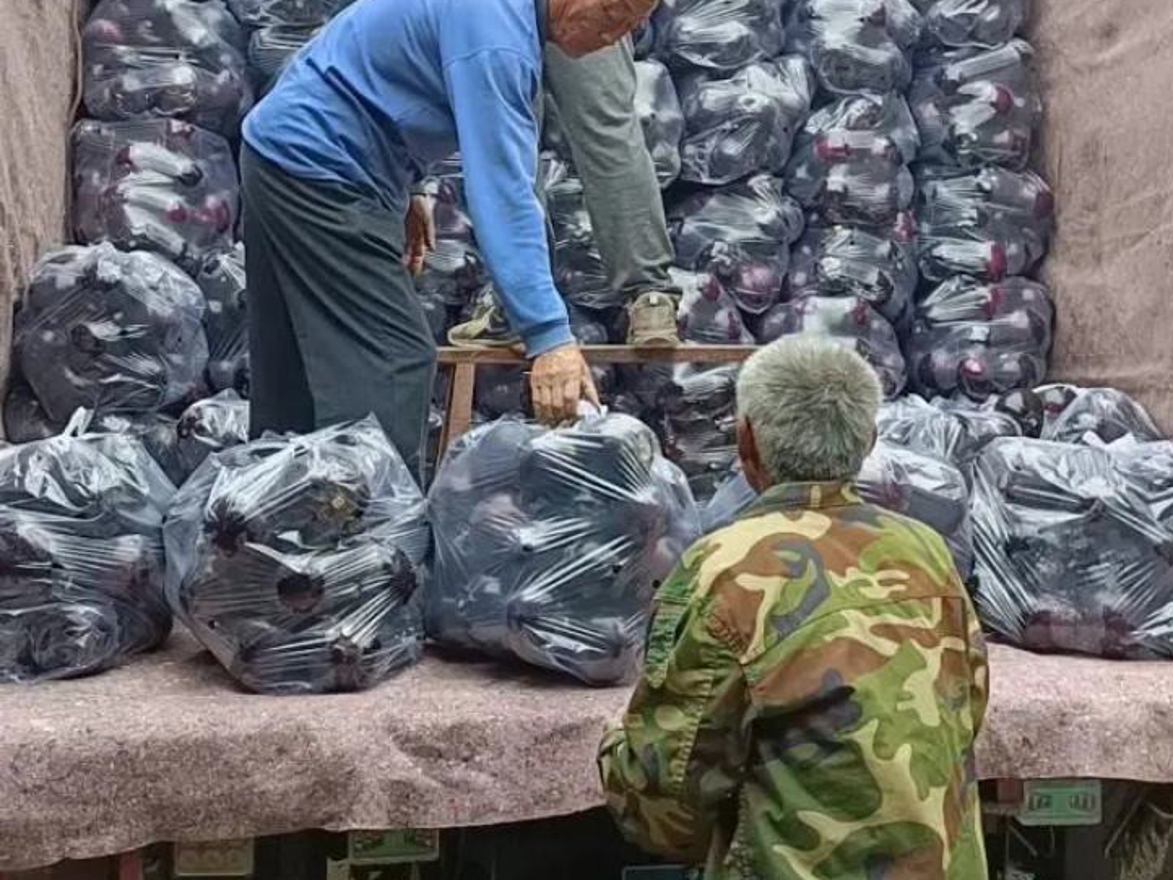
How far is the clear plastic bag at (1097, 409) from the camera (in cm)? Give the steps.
Edge pixels: (1032, 421), (1163, 433)
Real size ≈ 24.9 cm
Apparent size = √((1163 − 1032)² + (433 − 421)²) = 132 px
Focal length ≈ 1760 px
Distance from the camera = focal length × real size ÷ apparent size = 1760 × 24.9 ÷ 132 = 332.0 cm
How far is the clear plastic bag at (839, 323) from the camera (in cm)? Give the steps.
Edge pixels: (763, 316), (906, 379)
Real size ≈ 39.5 cm
Apparent size = √((906 − 763)² + (379 − 316)²) = 156 px
Distance from the camera = focal length × real size ÷ apparent size = 1760 × 39.5 ÷ 156 = 445.6 cm
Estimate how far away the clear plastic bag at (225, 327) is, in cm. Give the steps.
Edge pixels: (218, 252), (231, 391)
Real size ≈ 32.9 cm
Apparent size = √((231 − 218)² + (391 − 252)²) = 140 px
Distance from the camera = focal length × real size ÷ apparent size = 1760 × 32.9 ÷ 140 = 413.6 cm
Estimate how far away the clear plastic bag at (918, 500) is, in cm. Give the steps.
Edge pixels: (861, 469), (973, 561)
Real size ≈ 23.3 cm
Apparent size = √((973 − 861)² + (561 − 469)²) = 145 px
Distance from the camera = focal length × real size ÷ apparent size = 1760 × 23.3 ÷ 145 = 282.8 cm
